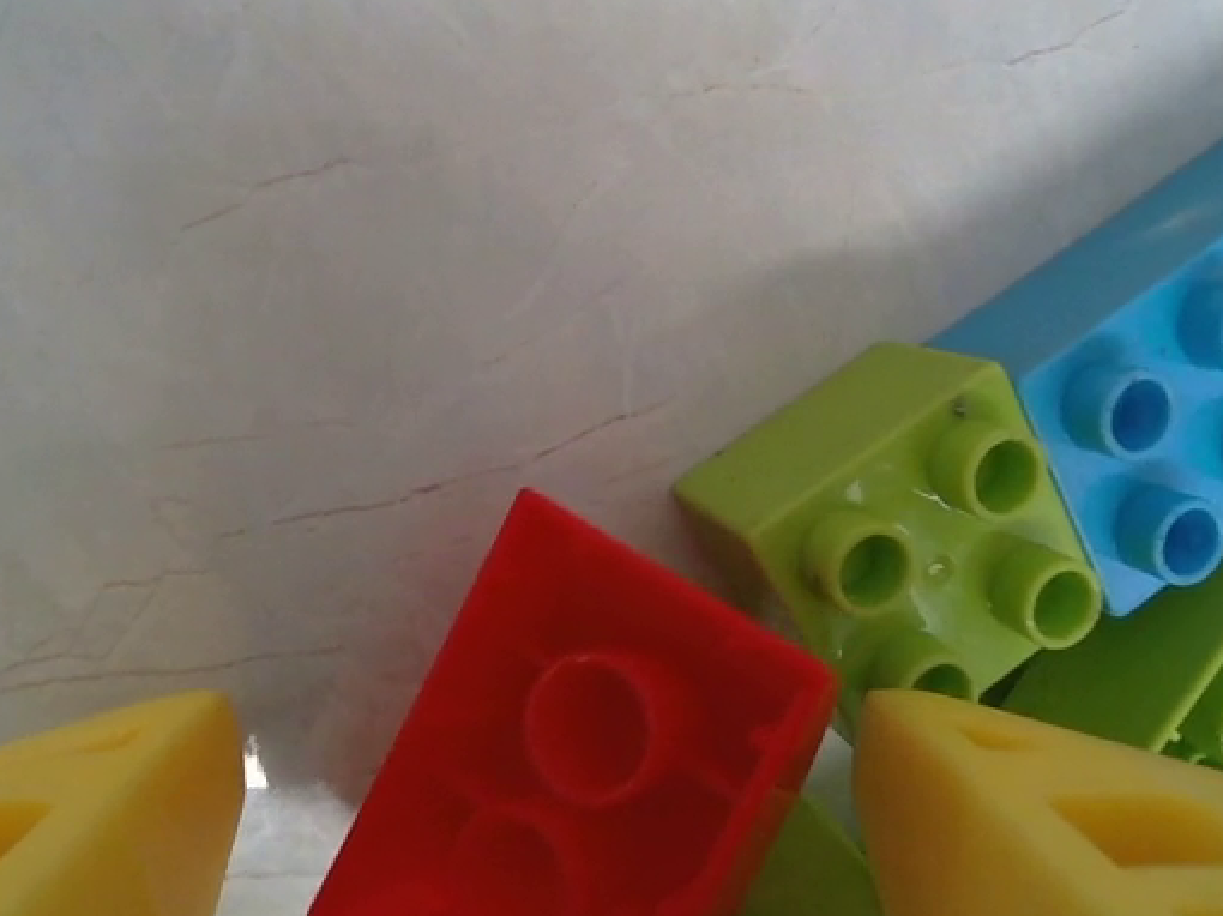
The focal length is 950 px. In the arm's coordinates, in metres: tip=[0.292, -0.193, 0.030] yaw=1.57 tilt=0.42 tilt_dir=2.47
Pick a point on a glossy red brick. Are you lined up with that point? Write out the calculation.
Glossy red brick: pixel (579, 766)
Where the gripper would land: (548, 740)
Gap right in the image ≈ 0.000 m
Gap up in the image ≈ 0.004 m
Image right, in the arm's axes = (cos(yaw), sin(yaw)) = (cos(1.57), sin(1.57)) = (0.001, 1.000)
Image up, in the arm's axes = (-sin(yaw), cos(yaw)) = (-1.000, 0.001)
Move = gap right × image right + gap up × image up = 0.000 × (0.001, 1.000) + 0.004 × (-1.000, 0.001) = (-0.004, 0.000) m
Goal = tip + move = (0.292, -0.193) + (-0.004, 0.000) = (0.288, -0.193) m
Distance to move = √((-0.004)² + 0.000²) = 0.004 m
Lined up (within 0.02 m)? 0.004 < 0.02, so yes
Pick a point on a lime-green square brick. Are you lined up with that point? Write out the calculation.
Lime-green square brick: pixel (890, 538)
Where the gripper would land: (548, 740)
Gap right in the image ≈ 0.031 m
Gap up in the image ≈ 0.021 m
Image right, in the arm's axes = (cos(yaw), sin(yaw)) = (cos(1.57), sin(1.57)) = (0.001, 1.000)
Image up, in the arm's axes = (-sin(yaw), cos(yaw)) = (-1.000, 0.001)
Move = gap right × image right + gap up × image up = 0.031 × (0.001, 1.000) + 0.021 × (-1.000, 0.001) = (-0.021, 0.031) m
Goal = tip + move = (0.292, -0.193) + (-0.021, 0.031) = (0.271, -0.162) m
Distance to move = √((-0.021)² + 0.031²) = 0.037 m
Lined up (within 0.02 m)? 0.037 ≥ 0.02, so no
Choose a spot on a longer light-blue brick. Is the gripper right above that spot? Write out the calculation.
Longer light-blue brick: pixel (1178, 394)
Where the gripper would land: (548, 740)
Gap right in the image ≈ 0.067 m
Gap up in the image ≈ 0.033 m
Image right, in the arm's axes = (cos(yaw), sin(yaw)) = (cos(1.57), sin(1.57)) = (0.001, 1.000)
Image up, in the arm's axes = (-sin(yaw), cos(yaw)) = (-1.000, 0.001)
Move = gap right × image right + gap up × image up = 0.067 × (0.001, 1.000) + 0.033 × (-1.000, 0.001) = (-0.033, 0.067) m
Goal = tip + move = (0.292, -0.193) + (-0.033, 0.067) = (0.259, -0.126) m
Distance to move = √((-0.033)² + 0.067²) = 0.075 m
Lined up (within 0.02 m)? 0.075 ≥ 0.02, so no
